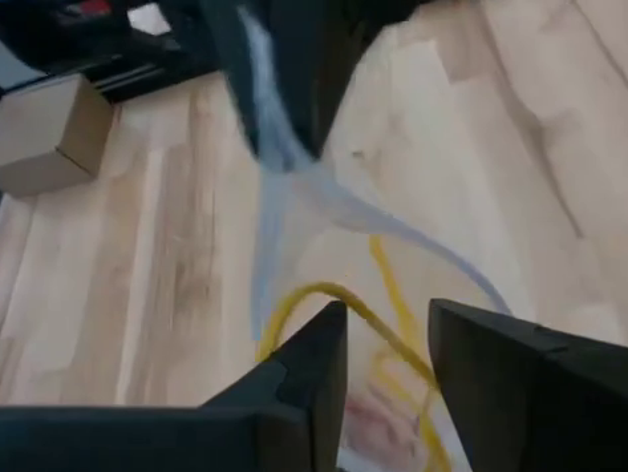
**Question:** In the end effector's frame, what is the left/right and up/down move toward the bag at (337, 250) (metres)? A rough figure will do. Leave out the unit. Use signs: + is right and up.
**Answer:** [-0.02, -0.07]

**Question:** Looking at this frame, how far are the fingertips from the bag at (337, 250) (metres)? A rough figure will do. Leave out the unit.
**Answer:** 0.22

